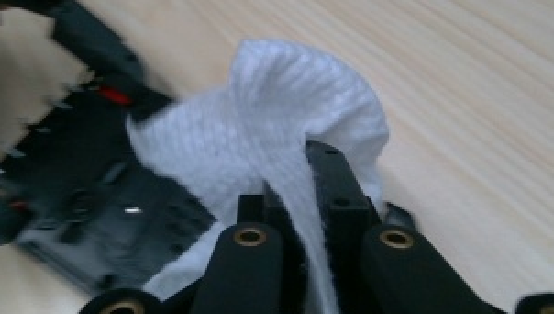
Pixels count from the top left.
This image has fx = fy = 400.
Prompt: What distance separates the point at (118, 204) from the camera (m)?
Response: The depth is 0.120 m.

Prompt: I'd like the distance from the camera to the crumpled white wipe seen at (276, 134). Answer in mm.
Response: The crumpled white wipe seen at (276, 134) sits about 95 mm away.

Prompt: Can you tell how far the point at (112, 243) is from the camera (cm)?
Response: Maybe 11.3 cm.

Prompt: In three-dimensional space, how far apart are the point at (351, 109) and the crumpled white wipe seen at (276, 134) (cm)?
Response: It's about 2.0 cm.

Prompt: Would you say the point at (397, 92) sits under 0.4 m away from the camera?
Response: yes

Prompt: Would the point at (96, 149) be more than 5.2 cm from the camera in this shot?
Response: yes

